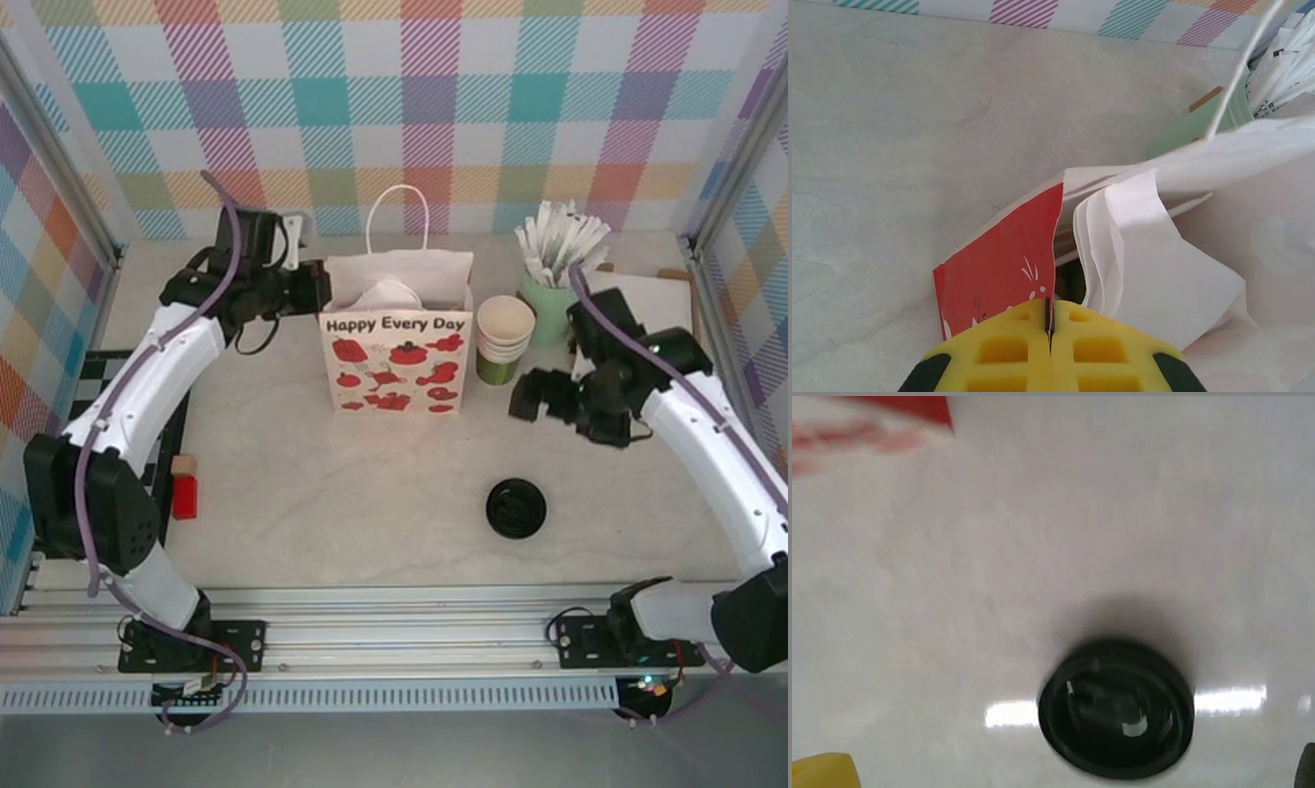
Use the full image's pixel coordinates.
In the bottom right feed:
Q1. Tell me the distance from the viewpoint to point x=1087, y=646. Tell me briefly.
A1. Point x=1087, y=646 sits 28.2 centimeters from the camera.

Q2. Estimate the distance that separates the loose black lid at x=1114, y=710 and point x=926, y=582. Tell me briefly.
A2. Going straight from the loose black lid at x=1114, y=710 to point x=926, y=582 covers 15.4 centimeters.

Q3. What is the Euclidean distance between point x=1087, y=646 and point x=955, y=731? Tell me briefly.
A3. A string stretched from point x=1087, y=646 to point x=955, y=731 would measure 12.7 centimeters.

